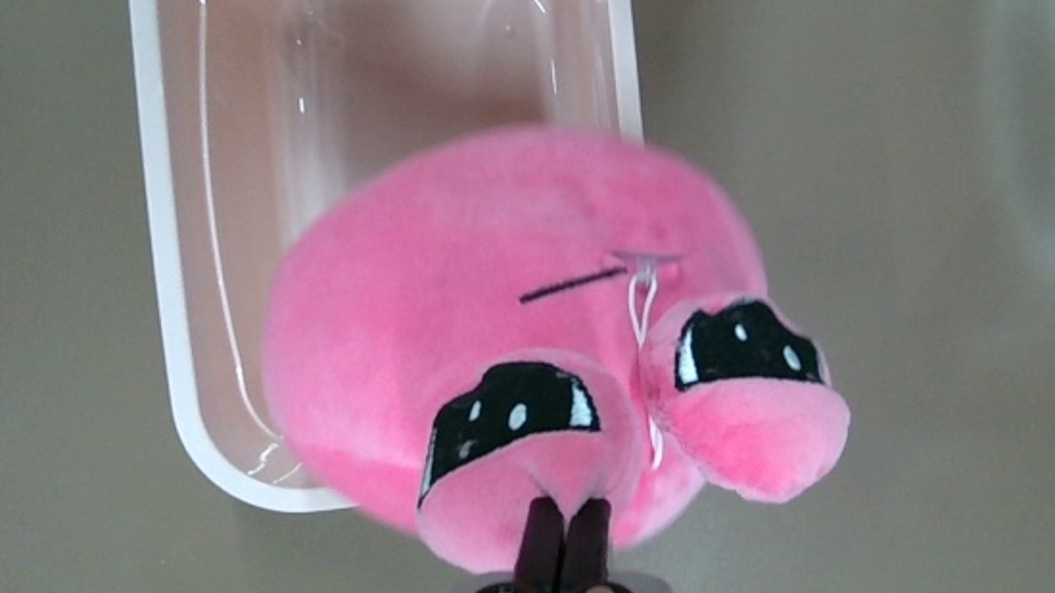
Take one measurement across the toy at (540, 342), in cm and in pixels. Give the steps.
Real size ≈ 16.3 cm
Opposite edges: (276, 419), (764, 278)
Size in pixels = √((764 − 276)² + (419 − 278)²) = 508 px
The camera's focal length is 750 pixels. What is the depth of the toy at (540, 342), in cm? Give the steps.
Distance = focal length × real size / size in pixels = 750 × 16.3 / 508 = 24.1 cm
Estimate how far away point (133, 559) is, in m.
0.479
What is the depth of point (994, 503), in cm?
56.2
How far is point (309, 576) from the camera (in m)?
0.495
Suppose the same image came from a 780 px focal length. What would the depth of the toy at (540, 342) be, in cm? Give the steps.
Distance = focal length × real size / size in pixels = 780 × 16.3 / 508 = 25.0 cm
